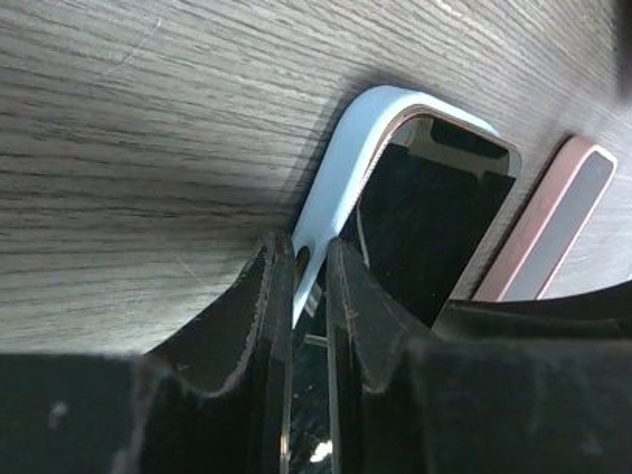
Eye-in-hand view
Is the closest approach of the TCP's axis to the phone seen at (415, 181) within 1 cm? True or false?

false

